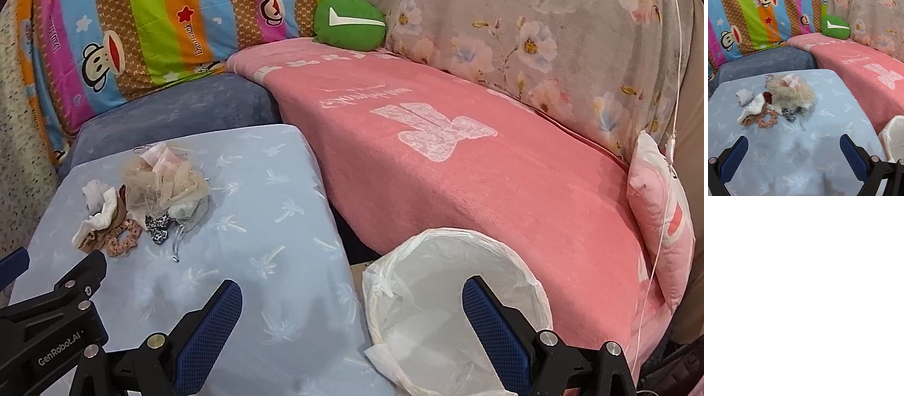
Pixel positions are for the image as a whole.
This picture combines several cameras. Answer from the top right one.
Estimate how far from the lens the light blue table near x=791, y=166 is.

23 centimetres

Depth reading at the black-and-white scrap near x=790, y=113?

33 centimetres

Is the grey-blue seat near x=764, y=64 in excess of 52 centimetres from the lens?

yes

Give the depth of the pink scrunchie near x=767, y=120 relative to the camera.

33 centimetres

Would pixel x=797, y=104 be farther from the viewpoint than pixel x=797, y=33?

no

